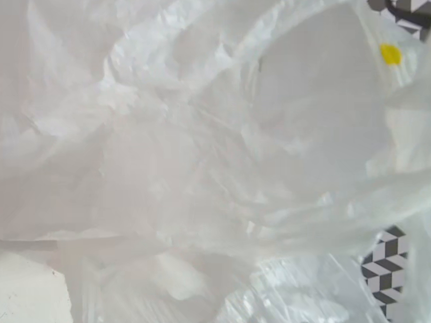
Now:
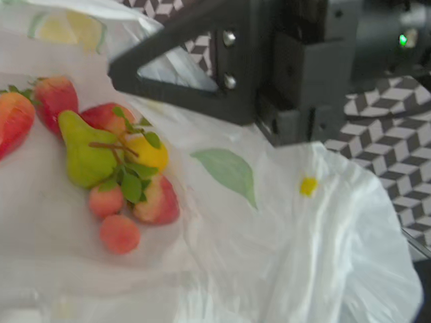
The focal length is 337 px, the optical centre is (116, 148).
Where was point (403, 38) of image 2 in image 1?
moved
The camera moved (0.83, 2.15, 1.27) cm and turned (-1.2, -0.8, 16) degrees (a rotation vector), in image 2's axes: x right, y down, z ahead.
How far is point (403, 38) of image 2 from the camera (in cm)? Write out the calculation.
In image 1: it moved, so can't triangulate
Depth by eye ≈ 15.4 cm
